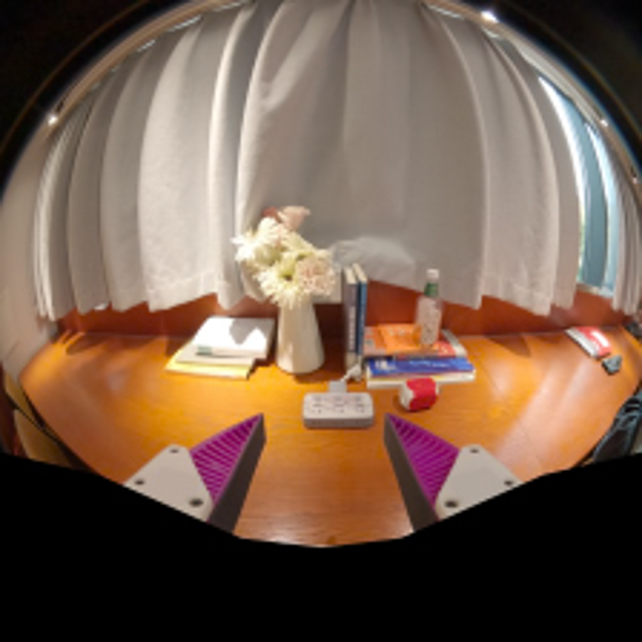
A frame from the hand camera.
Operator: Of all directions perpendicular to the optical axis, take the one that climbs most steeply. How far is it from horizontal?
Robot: Roughly 64 deg
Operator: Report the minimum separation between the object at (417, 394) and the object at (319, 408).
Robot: Roughly 70 mm
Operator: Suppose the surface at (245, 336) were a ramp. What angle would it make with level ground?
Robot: Roughly 9 deg
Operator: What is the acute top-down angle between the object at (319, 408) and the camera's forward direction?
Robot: Roughly 86 deg
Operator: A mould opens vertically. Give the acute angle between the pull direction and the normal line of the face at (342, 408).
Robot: Roughly 1 deg
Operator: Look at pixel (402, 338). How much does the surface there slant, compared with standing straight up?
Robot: Roughly 89 deg
